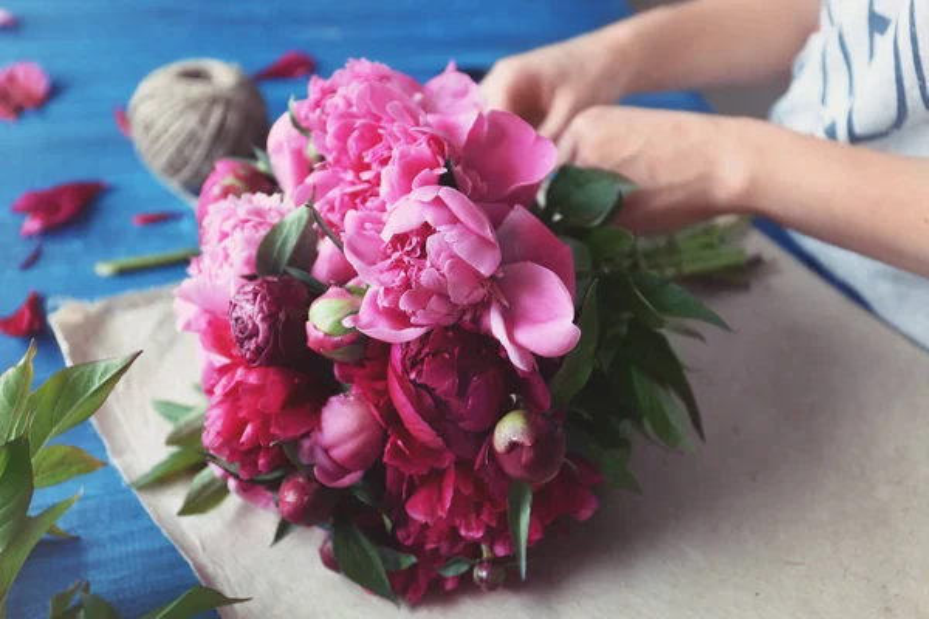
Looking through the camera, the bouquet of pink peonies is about 24.5 in away.
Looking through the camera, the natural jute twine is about 36.7 in away.
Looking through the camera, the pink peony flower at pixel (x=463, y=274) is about 23.8 in away.
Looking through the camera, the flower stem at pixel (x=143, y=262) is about 36.4 in away.
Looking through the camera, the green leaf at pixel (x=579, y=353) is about 25.5 in away.
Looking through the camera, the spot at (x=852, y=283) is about 34.9 in away.
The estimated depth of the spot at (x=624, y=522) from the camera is 28.7 in.
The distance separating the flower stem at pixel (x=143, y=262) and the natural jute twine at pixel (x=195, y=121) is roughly 4.4 in.
